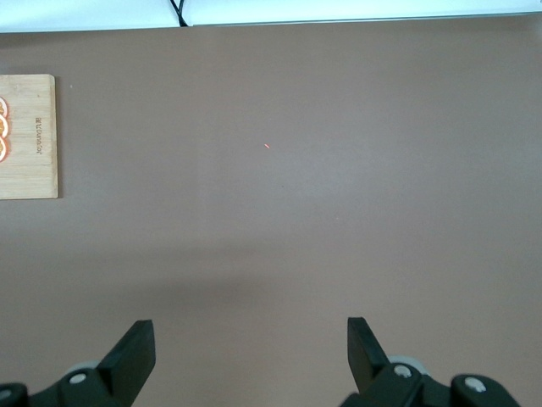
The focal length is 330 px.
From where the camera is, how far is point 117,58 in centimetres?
64.2

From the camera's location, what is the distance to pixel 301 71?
25.20 inches

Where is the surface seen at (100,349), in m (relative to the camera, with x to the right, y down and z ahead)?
(-0.343, 0.288, 0.645)

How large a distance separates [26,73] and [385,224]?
0.768 meters

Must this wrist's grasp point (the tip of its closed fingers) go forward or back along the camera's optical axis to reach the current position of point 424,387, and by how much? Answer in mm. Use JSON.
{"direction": "back", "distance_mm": 65}

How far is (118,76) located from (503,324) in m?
0.904

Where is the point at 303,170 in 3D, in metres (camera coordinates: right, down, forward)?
(0.059, -0.066, 0.641)

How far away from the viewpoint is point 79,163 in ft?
2.111

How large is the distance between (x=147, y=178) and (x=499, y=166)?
0.692 meters

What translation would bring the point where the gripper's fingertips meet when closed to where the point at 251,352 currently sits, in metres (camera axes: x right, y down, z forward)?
(-0.031, 0.231, 0.480)

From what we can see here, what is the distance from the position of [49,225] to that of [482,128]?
876 mm

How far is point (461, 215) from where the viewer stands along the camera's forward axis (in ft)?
2.099

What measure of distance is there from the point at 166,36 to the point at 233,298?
21.02 inches

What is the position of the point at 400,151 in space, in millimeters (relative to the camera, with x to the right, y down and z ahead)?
(249, -105, 640)

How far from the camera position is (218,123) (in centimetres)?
64.2

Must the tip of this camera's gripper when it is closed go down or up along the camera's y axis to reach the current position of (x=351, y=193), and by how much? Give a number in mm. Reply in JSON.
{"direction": "up", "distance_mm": 81}

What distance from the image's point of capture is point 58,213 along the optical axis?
644 mm

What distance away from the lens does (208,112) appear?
0.642 metres

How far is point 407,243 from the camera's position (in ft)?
2.102

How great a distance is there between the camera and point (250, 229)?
2.109ft

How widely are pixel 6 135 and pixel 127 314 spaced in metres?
0.417

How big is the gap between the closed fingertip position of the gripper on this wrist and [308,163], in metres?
0.504
